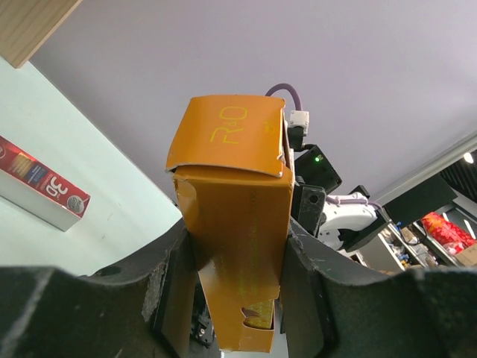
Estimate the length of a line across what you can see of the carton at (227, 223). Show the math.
Actual size ≈ 3.9 cm
Edge pixels: (185, 223), (288, 223)
Size in the image = 288 − 185 = 103 px
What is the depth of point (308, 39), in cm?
71.7
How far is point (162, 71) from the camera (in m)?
0.726
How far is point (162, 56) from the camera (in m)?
0.712
